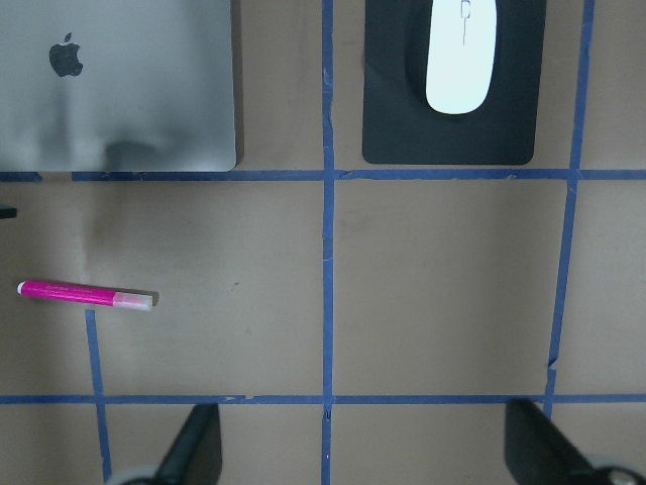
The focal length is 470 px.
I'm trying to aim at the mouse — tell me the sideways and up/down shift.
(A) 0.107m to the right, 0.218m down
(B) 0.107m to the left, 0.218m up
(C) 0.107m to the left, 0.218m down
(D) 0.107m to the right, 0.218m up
D
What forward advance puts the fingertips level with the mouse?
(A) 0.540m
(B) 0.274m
B
